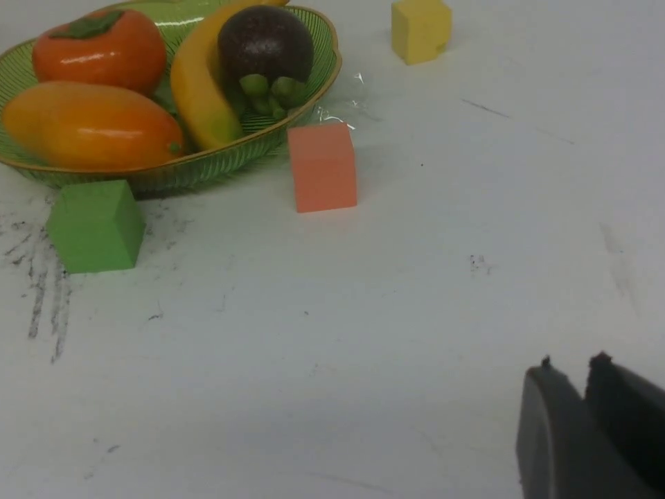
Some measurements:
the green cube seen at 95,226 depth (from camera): 31.4 centimeters
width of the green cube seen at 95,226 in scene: 5.4 centimeters
